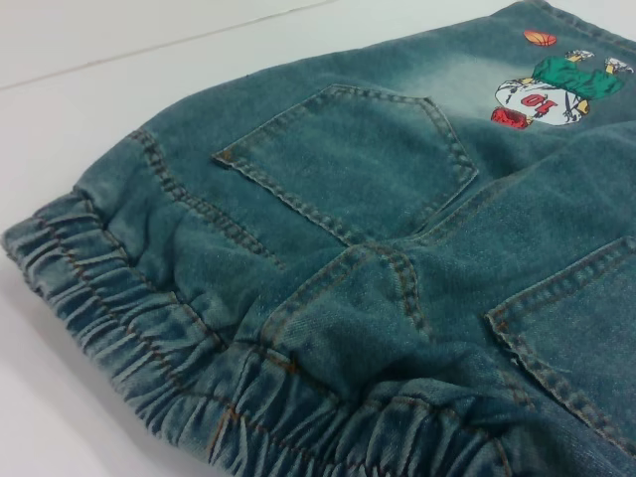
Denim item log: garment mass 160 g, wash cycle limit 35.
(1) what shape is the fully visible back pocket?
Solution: five-sided, with a pointed bottom
(2) Of the point at (415, 27) and the waist at (150, 349), which lies nearer to the camera?
Solution: The waist at (150, 349).
(3) Which one is closer up, the point at (472, 156) or the point at (134, 276)?
Solution: The point at (134, 276).
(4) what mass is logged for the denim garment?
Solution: 160 g
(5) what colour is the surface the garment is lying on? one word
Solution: White
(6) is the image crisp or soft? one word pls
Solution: Soft
